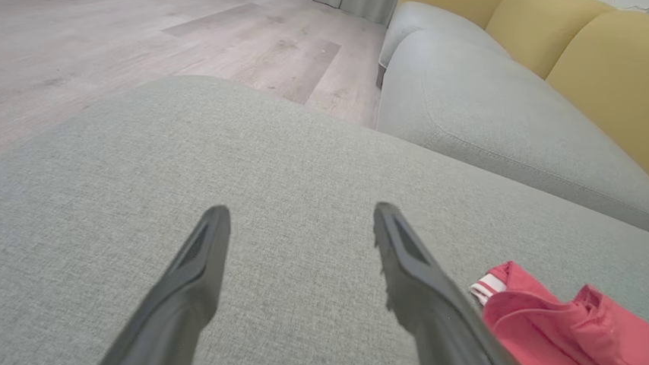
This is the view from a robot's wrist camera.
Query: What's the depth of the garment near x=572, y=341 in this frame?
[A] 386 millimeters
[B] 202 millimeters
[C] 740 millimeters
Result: B
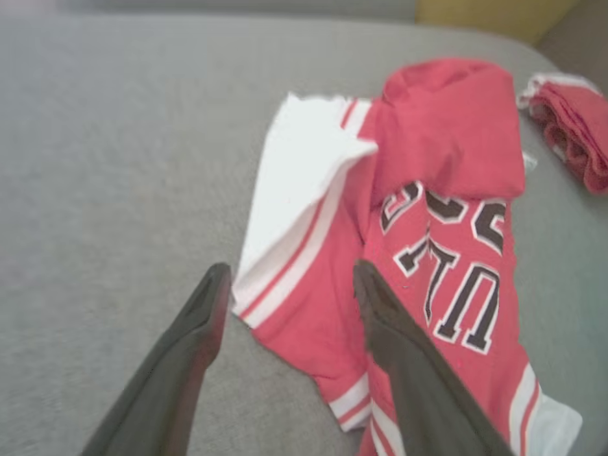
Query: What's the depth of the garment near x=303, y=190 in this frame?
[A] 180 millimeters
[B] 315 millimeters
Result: A
